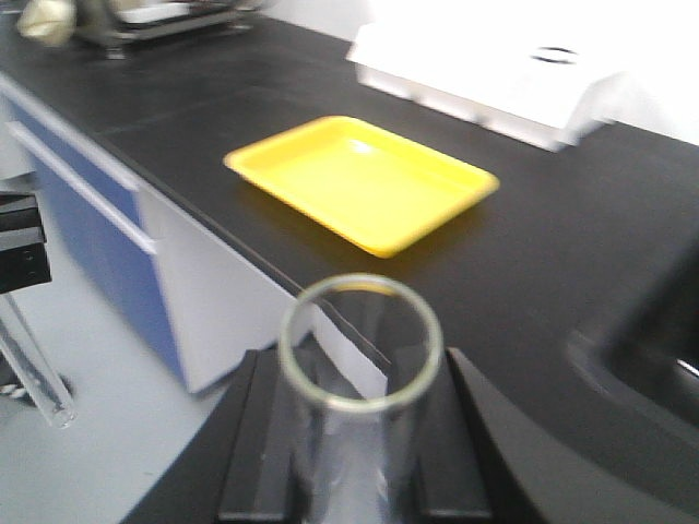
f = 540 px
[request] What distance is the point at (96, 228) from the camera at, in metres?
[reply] around 1.321 metres
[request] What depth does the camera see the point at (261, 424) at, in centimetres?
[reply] around 9.2 centimetres
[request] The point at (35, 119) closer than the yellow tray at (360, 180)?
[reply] nope
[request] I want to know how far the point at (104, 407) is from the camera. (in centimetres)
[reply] around 138.5 centimetres
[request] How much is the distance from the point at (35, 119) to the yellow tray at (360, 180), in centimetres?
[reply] around 88.7 centimetres
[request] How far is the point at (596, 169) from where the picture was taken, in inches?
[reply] around 34.4 inches
